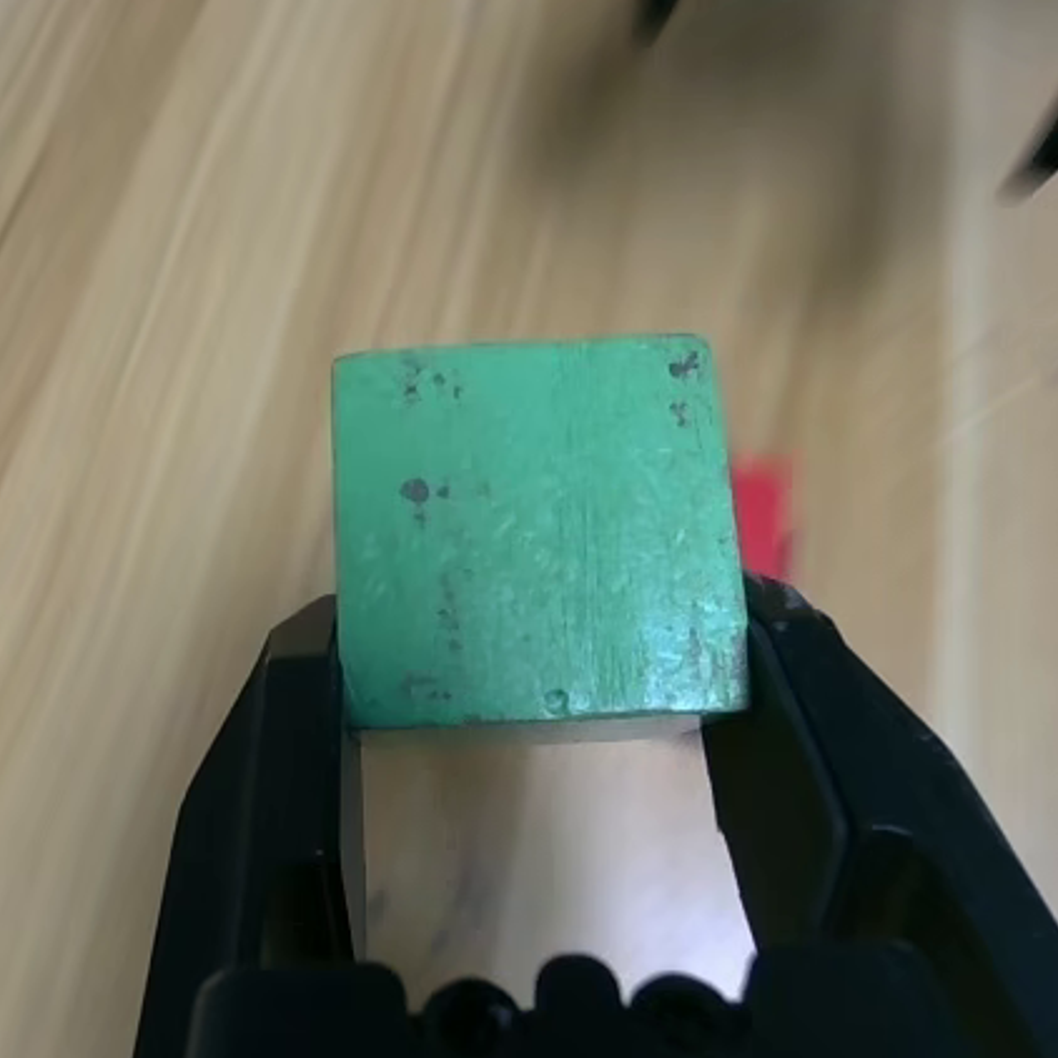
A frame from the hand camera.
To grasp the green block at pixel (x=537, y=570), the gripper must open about 0.045 m.
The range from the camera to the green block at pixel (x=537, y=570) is 0.112 m.
